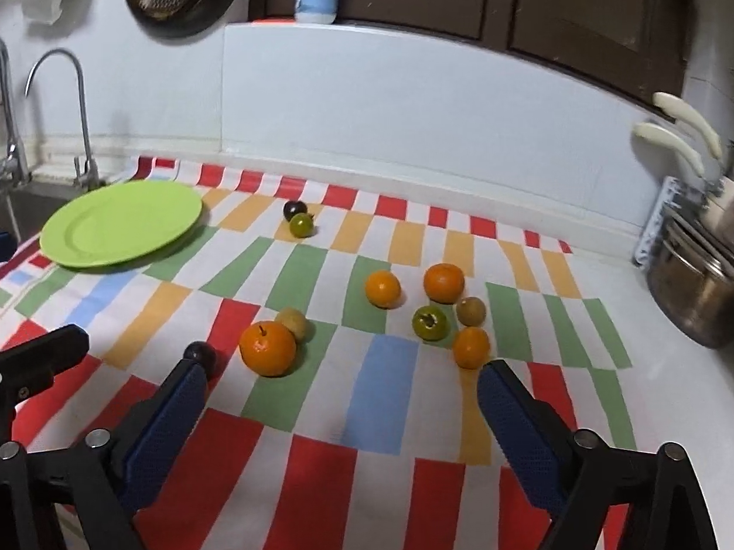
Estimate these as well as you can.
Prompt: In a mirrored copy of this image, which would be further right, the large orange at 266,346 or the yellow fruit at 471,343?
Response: the large orange

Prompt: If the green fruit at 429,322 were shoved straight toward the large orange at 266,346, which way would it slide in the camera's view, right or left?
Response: left

